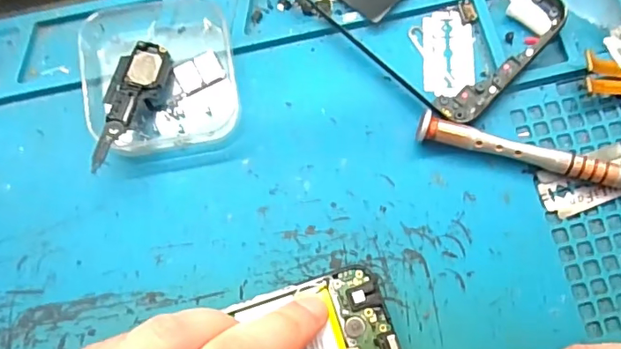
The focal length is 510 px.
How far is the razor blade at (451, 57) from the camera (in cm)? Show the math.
Endpoints: (449, 7), (448, 97)
Actual span ≈ 4.1 cm
Span in the image = sqrt((449 - 448)^2 + (97 - 7)^2) = 90 px
Depth = focal length * actual span / span in the image = 510 * 4.1 / 90 = 23.2 cm
